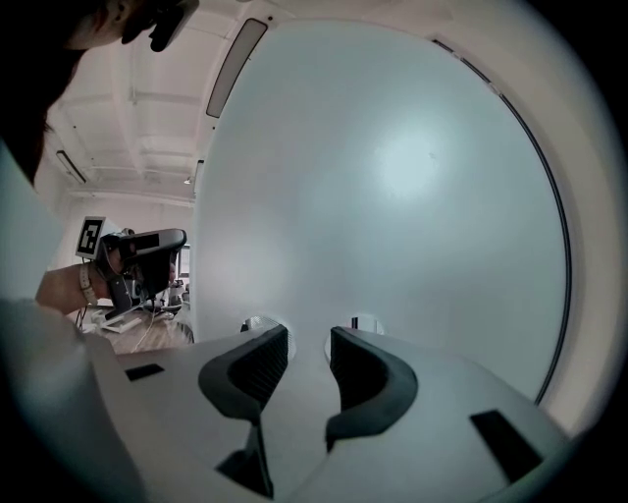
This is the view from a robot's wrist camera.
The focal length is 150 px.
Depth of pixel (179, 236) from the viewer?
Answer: Looks like 19.0 cm.
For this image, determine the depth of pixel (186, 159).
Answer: Approximately 247.1 cm.
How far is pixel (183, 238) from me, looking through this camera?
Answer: It's about 19.7 cm away.
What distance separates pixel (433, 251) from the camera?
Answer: 12.8 cm or so.
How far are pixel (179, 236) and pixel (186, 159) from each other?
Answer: ~407.8 cm
